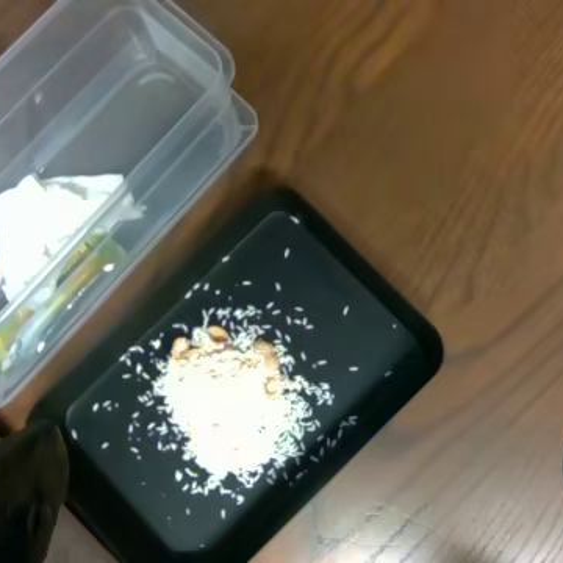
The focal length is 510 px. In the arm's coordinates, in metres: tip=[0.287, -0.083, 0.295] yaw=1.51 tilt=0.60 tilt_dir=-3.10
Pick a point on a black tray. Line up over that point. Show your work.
Black tray: at (290, 266)
Spot straight below the gripper: (332, 391)
Gap right in the picture ≈ -0.034 m
Gap up in the picture ≈ 0.098 m
Picture right, in the arm's axes = (cos(yaw), sin(yaw)) = (cos(1.51), sin(1.51)) = (0.061, 0.998)
Picture up, in the arm's axes = (-sin(yaw), cos(yaw)) = (-0.998, 0.061)
Move = gap right × picture right + gap up × picture up = -0.034 × (0.061, 0.998) + 0.098 × (-0.998, 0.061) = (-0.100, -0.028) m
Target = tip + move = (0.287, -0.083) + (-0.100, -0.028) = (0.187, -0.111) m
Distance to move = √((-0.100)² + (-0.028)²) = 0.104 m
Lined up already (within 0.02 m)? 0.104 ≥ 0.02, so no
